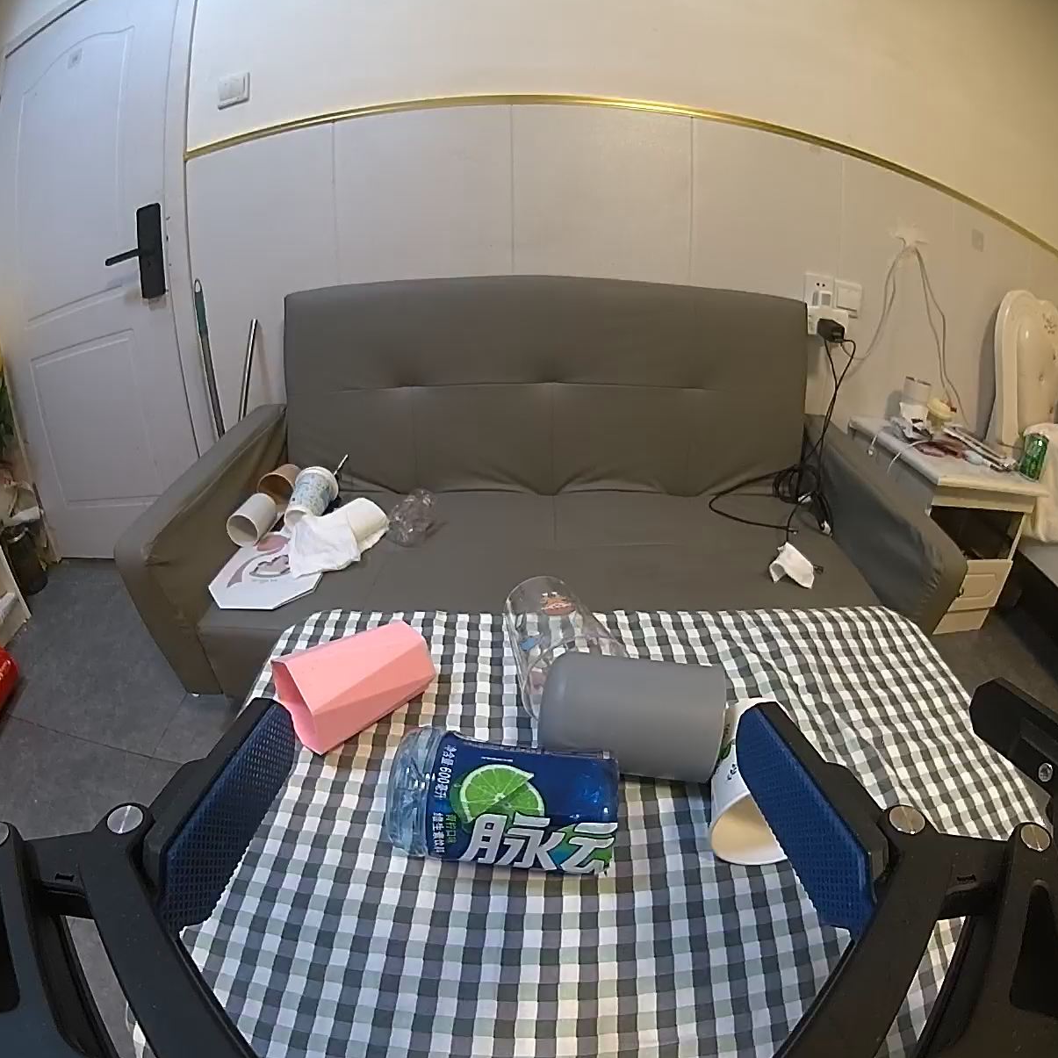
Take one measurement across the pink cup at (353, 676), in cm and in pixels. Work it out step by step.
True size ≈ 5.7 cm
Edge pixels: (341, 639), (370, 725)
Size in pixels = √((370 - 341)² + (725 - 639)²) = 91 px
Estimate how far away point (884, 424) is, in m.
1.13
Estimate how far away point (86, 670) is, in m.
1.05
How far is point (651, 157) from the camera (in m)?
0.92
